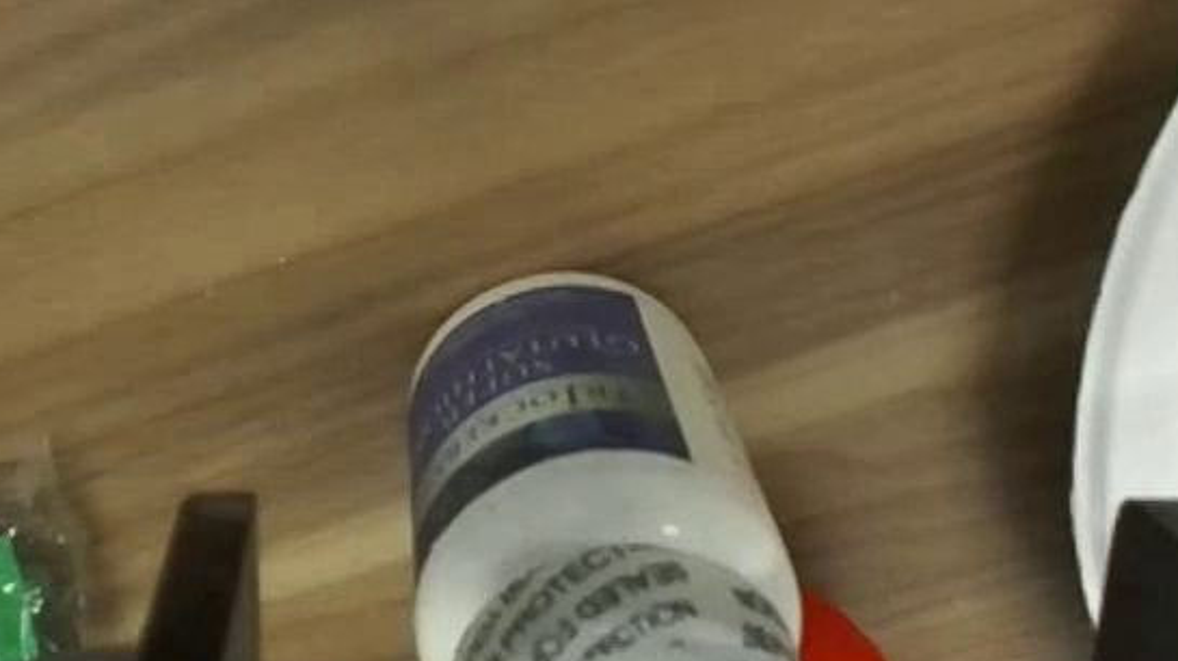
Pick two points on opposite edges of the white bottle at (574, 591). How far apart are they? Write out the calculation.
Actual size ≈ 4.3 cm
Edges: (416, 631), (781, 540)
Size in the image = sqrt((781 - 416)^2 + (631 - 540)^2) = 376 px
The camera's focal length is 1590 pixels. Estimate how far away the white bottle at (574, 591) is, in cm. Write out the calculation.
Depth = focal length * actual size / size in the image = 1590 * 4.3 / 376 = 18.2 cm
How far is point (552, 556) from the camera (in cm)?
17.6
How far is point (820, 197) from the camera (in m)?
0.231
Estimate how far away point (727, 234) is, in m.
0.233
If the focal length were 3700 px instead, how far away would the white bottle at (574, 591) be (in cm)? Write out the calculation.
Depth = focal length * actual size / size in the image = 3700 * 4.3 / 376 = 42.3 cm
